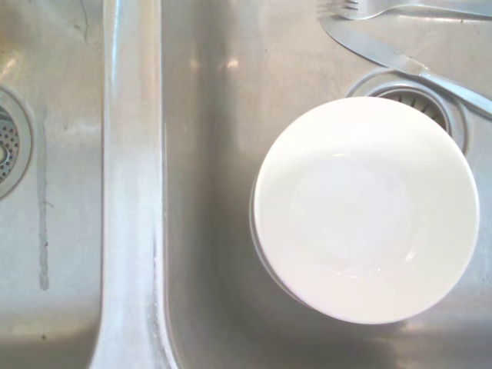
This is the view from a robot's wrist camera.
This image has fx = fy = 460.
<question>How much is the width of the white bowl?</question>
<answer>About 14.4 centimetres.</answer>
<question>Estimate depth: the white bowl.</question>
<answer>Somewhere near 31.7 centimetres.</answer>
